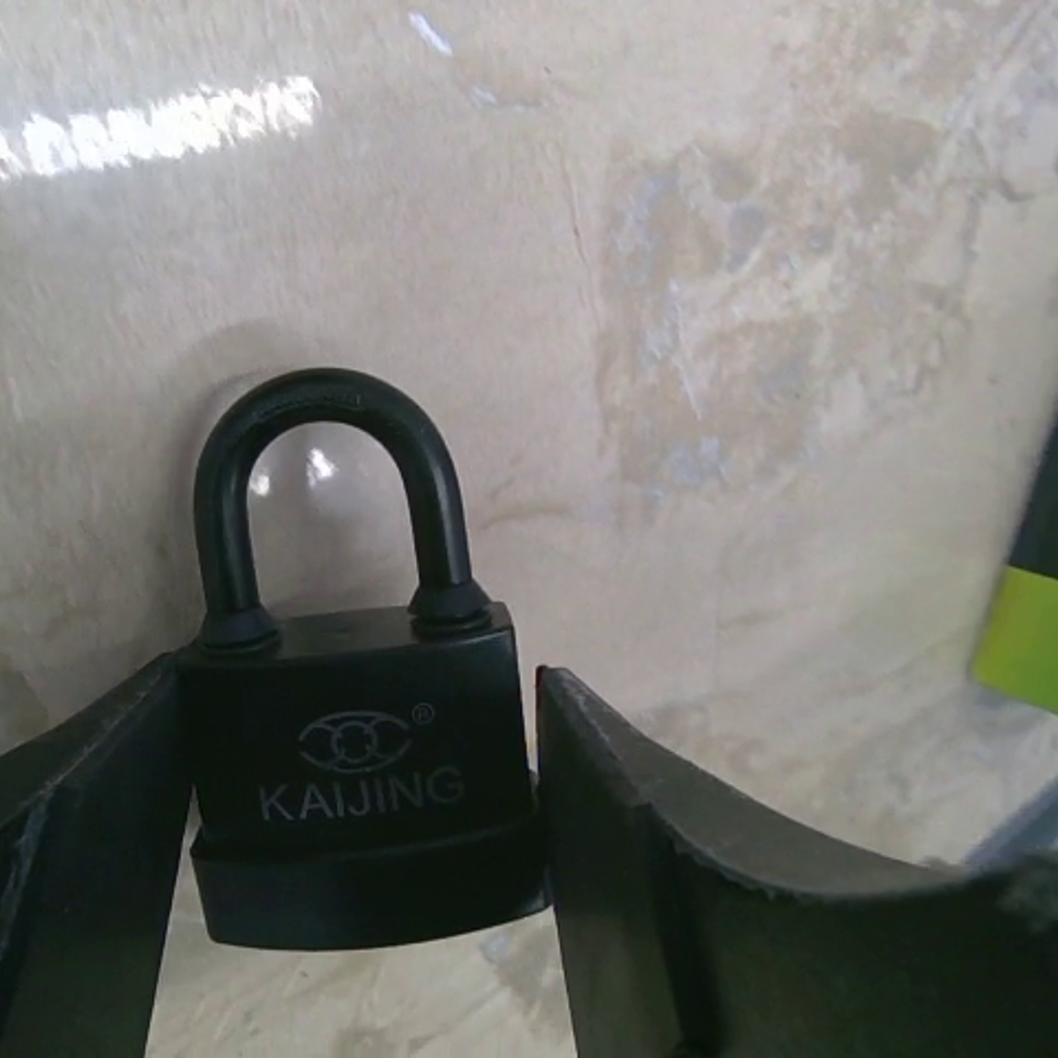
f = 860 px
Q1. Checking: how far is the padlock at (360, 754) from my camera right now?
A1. 12.6 cm

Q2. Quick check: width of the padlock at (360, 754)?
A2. 5.0 cm

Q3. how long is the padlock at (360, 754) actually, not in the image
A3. 8.5 cm

